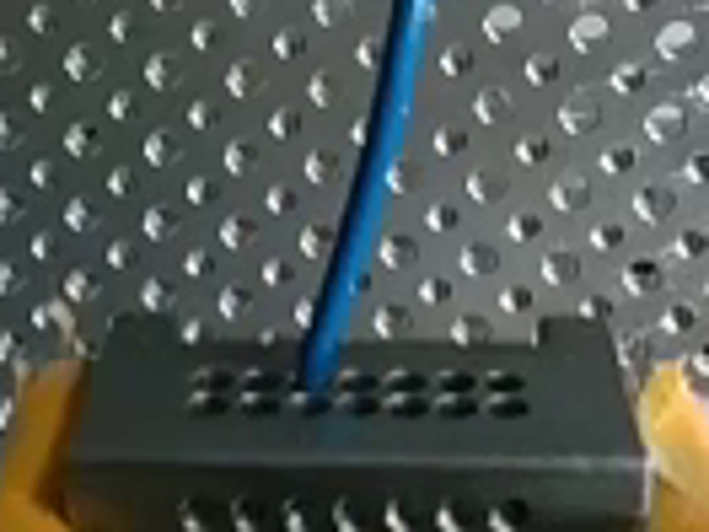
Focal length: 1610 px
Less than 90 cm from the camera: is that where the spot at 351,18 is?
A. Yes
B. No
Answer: A.
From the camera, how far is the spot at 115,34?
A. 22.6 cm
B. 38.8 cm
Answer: B.
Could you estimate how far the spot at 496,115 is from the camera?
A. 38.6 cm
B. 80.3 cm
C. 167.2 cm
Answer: A.
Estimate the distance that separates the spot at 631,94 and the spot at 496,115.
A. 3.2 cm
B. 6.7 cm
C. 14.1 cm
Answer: A.
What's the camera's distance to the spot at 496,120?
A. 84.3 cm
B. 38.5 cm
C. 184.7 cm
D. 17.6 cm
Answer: B.
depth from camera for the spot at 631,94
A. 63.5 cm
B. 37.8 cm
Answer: B.
